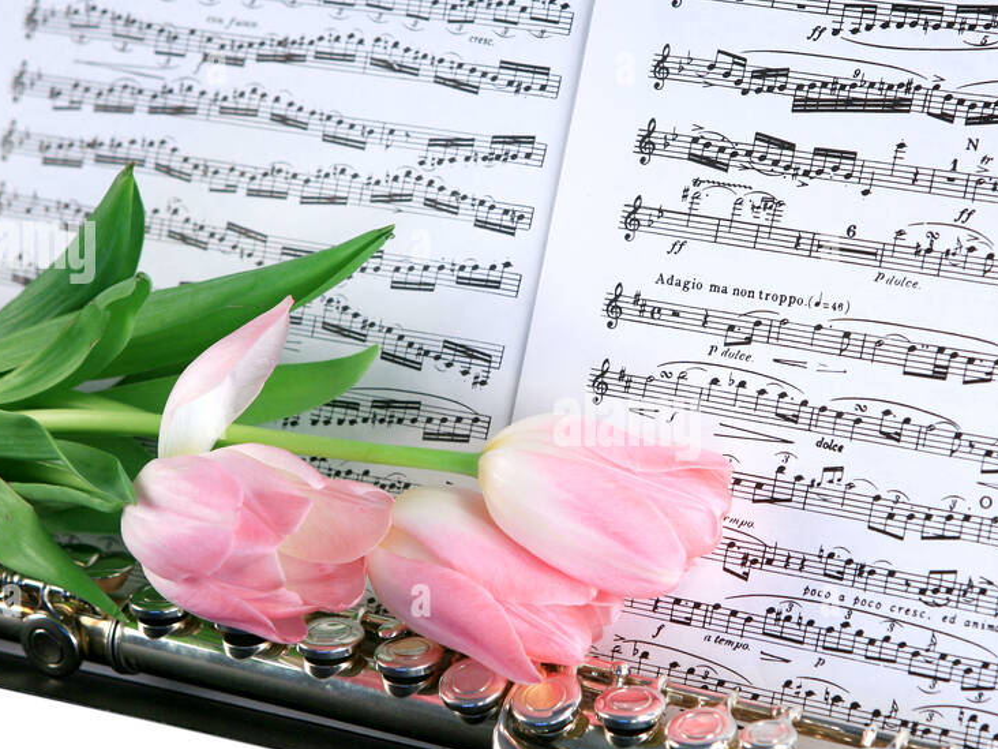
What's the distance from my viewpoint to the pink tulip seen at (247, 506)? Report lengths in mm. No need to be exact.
Approximately 416 millimeters
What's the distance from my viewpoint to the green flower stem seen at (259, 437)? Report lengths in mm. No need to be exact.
Approximately 459 millimeters
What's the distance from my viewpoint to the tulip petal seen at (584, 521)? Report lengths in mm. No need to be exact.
Approximately 427 millimeters
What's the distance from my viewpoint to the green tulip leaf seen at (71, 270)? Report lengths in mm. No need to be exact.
Approximately 493 millimeters
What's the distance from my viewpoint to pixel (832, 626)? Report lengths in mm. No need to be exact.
Approximately 449 millimeters
